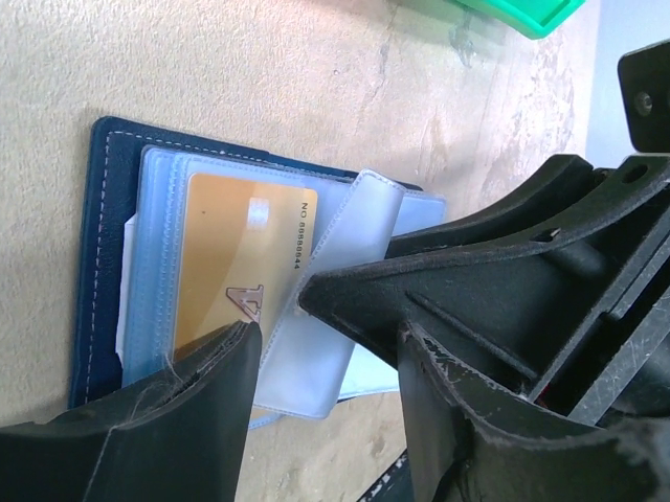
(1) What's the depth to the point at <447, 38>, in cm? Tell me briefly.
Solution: The point at <447, 38> is at a depth of 24.9 centimetres.
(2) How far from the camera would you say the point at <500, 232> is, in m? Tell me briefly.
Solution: The distance between the lens and the point at <500, 232> is 0.180 metres.
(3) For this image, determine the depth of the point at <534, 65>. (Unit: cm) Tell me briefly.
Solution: The point at <534, 65> is at a depth of 36.1 centimetres.
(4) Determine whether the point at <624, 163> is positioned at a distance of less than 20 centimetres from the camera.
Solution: yes
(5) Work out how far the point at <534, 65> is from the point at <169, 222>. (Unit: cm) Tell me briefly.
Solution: The point at <534, 65> and the point at <169, 222> are 34.5 centimetres apart.
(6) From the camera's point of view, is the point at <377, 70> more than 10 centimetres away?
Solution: yes
